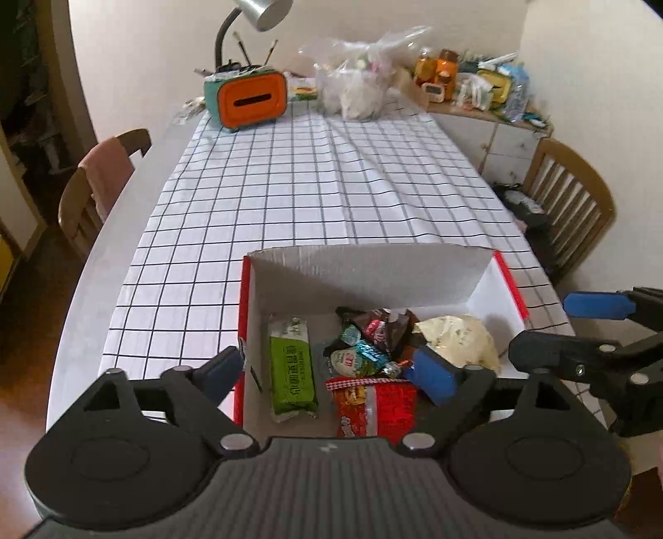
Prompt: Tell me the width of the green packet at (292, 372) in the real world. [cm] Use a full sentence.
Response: The real-world width of the green packet at (292, 372) is close to 4.5 cm.

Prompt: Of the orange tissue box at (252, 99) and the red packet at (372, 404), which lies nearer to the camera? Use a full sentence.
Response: Of the two, the orange tissue box at (252, 99) and the red packet at (372, 404), the one nearest the camera is the red packet.

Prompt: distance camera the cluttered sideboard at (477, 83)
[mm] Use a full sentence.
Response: From the viewpoint of this photo, the cluttered sideboard at (477, 83) is 829 mm away.

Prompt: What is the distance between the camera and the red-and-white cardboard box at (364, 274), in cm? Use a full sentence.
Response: Looking through the camera, the red-and-white cardboard box at (364, 274) is about 34.2 cm away.

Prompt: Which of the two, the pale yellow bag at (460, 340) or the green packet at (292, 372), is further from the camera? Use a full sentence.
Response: Between the green packet at (292, 372) and the pale yellow bag at (460, 340), the one that lies farther from the camera is the green packet.

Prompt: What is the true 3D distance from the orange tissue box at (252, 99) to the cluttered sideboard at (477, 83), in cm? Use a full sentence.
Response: The orange tissue box at (252, 99) and the cluttered sideboard at (477, 83) sit about 75.0 cm from each other.

